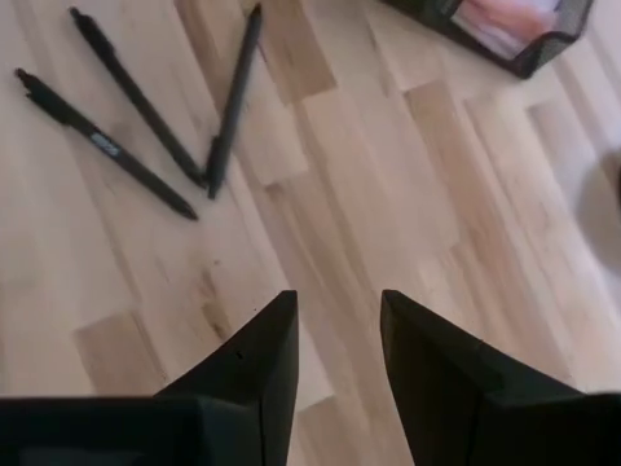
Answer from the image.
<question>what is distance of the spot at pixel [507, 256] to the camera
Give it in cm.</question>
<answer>30.5 cm</answer>
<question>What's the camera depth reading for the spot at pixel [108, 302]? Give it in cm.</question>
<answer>25.1 cm</answer>
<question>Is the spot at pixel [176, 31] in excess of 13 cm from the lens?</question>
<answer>Yes</answer>
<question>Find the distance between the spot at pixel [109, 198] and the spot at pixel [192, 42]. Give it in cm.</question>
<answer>12.1 cm</answer>
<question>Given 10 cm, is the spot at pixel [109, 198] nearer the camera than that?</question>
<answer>No</answer>
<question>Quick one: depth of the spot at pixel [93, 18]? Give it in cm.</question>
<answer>27.4 cm</answer>
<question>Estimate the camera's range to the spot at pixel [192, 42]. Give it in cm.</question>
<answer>28.5 cm</answer>
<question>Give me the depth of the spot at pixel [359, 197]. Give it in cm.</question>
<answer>29.0 cm</answer>
